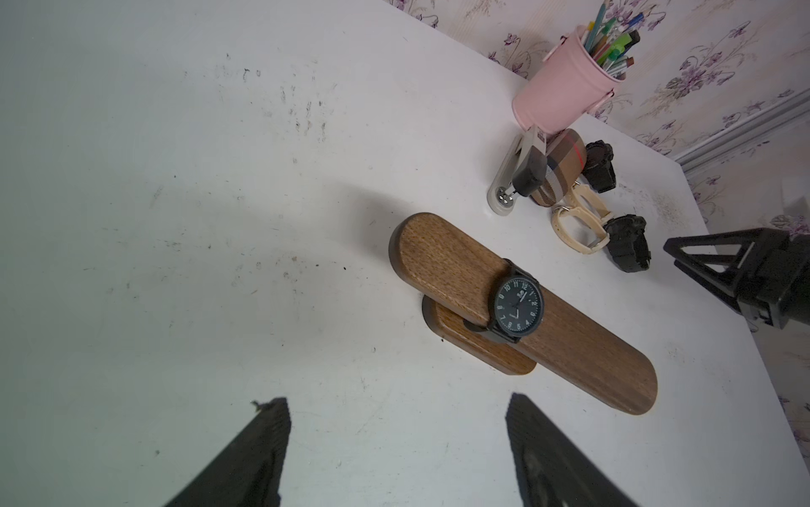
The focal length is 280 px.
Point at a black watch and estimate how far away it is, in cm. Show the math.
Position in the image: (516, 298)
Edges: (490, 339), (532, 276)
Apparent size = √((532 - 490)² + (339 - 276)²) = 76 px
True size ≈ 5.2 cm
Depth = focal length × true size / apparent size = 280 × 5.2 / 76 = 19.2 cm
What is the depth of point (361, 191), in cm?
28.9
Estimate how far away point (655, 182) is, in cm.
58.8
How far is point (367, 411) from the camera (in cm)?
22.2
